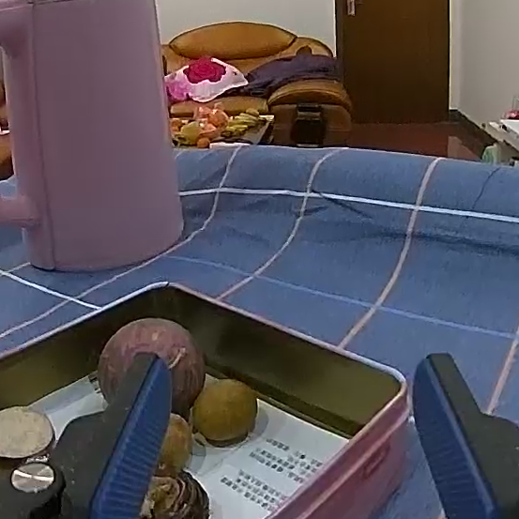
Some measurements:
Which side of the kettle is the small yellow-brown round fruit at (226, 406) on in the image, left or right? Right.
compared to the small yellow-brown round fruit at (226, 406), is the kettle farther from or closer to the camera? Farther.
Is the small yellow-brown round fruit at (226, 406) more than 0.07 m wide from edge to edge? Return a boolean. False
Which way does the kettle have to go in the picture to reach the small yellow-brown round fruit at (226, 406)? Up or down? Down.
